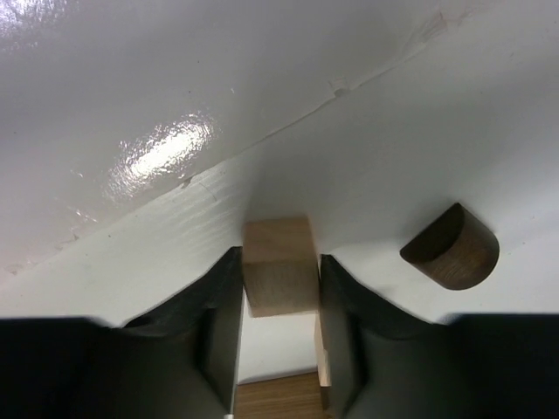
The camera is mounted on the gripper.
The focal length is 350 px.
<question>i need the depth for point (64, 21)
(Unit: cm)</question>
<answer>10.2 cm.</answer>
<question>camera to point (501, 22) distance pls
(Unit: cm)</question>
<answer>11.2 cm.</answer>
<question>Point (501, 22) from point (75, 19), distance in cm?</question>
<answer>13.5 cm.</answer>
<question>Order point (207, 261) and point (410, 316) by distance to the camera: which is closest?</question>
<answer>Point (410, 316).</answer>
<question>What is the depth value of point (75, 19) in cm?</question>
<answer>10.1 cm.</answer>
